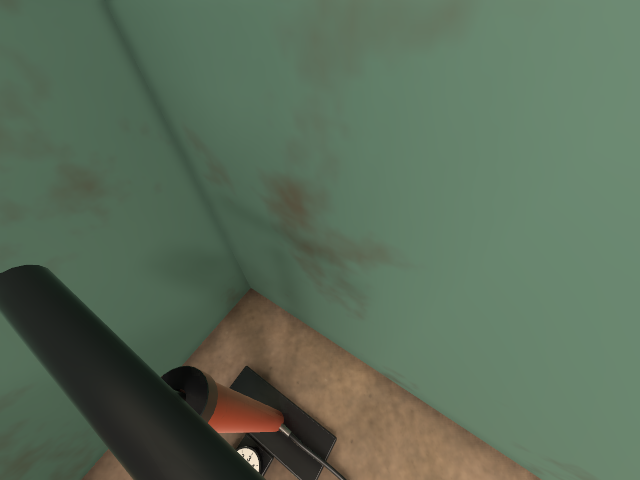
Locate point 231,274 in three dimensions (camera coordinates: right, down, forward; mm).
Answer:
(-206, 80, 596)

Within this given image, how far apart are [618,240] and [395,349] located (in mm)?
341

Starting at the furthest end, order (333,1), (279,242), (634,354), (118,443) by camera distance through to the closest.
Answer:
(279,242)
(634,354)
(333,1)
(118,443)

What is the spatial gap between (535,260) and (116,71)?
0.411 meters

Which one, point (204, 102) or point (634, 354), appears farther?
point (204, 102)

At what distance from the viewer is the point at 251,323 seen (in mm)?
643

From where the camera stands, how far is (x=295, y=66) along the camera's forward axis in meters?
0.173

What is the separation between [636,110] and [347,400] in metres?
0.593

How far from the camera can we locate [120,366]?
4.63 inches

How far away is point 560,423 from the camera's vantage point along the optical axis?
0.298 m

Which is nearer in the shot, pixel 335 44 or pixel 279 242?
pixel 335 44

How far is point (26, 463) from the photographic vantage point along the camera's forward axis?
367 mm

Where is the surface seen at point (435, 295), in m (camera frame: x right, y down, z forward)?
(0.118, 0.057, 0.262)

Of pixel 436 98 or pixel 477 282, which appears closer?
pixel 436 98

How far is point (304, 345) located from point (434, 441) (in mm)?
317

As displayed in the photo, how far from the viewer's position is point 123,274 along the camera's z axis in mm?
366

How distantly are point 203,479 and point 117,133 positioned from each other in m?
0.338

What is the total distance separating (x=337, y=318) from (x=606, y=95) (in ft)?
1.430

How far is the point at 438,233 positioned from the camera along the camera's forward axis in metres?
0.204

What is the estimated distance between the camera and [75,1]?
0.219m

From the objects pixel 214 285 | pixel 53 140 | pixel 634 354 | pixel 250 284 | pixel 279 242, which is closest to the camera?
pixel 634 354

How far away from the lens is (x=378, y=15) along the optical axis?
12.9 cm

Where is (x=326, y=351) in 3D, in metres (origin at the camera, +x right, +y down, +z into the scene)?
(0.015, 0.262, 0.601)
